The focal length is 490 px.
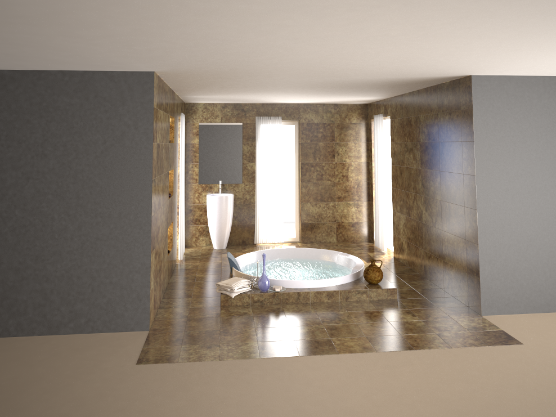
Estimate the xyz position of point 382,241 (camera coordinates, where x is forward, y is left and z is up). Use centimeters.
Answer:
(825, -171, -51)

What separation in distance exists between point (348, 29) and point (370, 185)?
618cm

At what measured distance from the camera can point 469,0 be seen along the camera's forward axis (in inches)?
90.9

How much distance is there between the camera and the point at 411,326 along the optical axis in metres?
5.09

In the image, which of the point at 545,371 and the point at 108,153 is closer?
the point at 545,371

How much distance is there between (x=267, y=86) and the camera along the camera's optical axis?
19.7 feet

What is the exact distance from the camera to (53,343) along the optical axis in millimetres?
4739

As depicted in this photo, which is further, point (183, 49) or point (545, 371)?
point (545, 371)

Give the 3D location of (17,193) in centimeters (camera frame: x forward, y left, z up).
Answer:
(471, 248, 14)

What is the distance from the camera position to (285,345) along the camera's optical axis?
4.66 m

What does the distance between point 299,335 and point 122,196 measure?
213cm

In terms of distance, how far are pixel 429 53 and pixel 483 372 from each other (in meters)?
2.53

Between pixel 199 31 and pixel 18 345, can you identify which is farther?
pixel 18 345

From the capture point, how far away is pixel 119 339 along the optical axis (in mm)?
4818

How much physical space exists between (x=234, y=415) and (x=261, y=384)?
1.47ft

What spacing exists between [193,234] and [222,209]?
809 mm

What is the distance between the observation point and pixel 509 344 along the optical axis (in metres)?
4.67

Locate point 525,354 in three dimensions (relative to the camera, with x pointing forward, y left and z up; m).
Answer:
(4.46, -2.08, -1.19)

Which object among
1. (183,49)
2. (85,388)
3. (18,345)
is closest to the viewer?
(183,49)

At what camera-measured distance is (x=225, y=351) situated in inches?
179

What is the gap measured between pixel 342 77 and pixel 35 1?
3557 millimetres

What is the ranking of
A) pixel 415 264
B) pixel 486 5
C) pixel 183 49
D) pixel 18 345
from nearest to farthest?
1. pixel 486 5
2. pixel 183 49
3. pixel 18 345
4. pixel 415 264

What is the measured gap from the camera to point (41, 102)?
4616 millimetres
